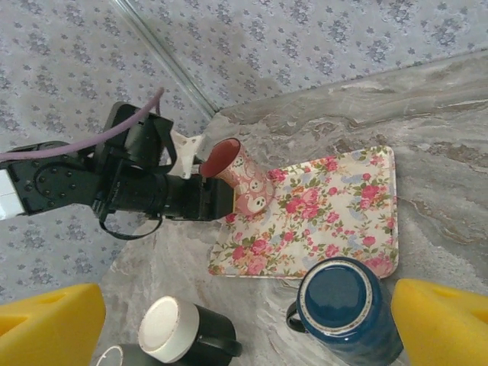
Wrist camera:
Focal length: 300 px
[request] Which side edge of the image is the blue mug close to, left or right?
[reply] right
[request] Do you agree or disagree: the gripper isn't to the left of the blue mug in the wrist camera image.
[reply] disagree
